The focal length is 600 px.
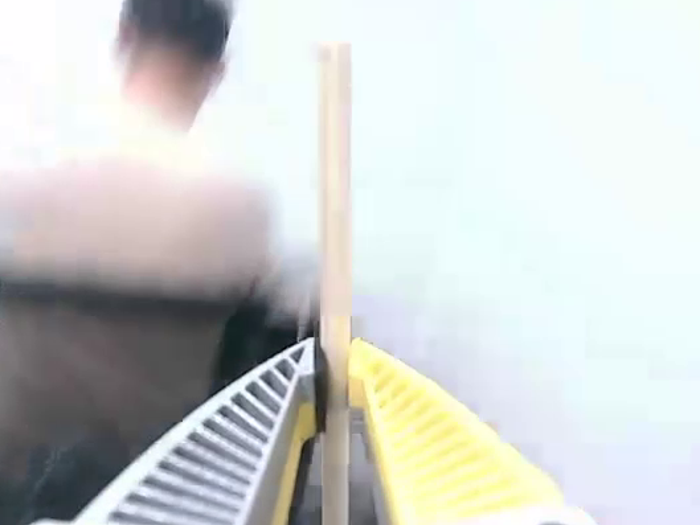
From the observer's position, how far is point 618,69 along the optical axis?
105.7cm

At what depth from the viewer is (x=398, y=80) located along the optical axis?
1.539 metres

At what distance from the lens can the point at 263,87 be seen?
1570 mm

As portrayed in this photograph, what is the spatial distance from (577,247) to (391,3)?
0.787 m

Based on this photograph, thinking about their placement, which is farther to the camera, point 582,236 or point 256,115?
point 256,115

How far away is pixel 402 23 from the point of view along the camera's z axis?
1.495 m

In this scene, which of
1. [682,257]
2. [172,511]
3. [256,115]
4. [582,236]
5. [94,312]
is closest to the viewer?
[172,511]

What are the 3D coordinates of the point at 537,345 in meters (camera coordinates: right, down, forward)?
(0.381, 0.169, 1.221)

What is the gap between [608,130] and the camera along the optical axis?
1.075 m

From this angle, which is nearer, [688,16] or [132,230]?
[132,230]

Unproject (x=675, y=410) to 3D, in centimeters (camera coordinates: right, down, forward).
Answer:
(49.0, 22.3, 91.0)

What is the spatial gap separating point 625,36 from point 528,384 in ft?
2.254

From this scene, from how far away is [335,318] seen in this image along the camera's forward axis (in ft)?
0.419

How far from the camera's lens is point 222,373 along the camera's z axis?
77.9 centimetres

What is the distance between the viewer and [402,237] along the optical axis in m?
1.660

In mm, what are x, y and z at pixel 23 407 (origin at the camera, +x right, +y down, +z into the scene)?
(-382, 170, 717)

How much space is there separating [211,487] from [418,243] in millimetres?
1583

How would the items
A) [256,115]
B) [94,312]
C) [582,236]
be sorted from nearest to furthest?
[94,312], [582,236], [256,115]

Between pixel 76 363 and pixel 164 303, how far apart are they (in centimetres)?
12.0

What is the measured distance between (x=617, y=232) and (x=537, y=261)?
0.712ft

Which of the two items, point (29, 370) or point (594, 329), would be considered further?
point (594, 329)

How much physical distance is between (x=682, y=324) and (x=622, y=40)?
506 millimetres

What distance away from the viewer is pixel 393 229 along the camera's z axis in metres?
1.661
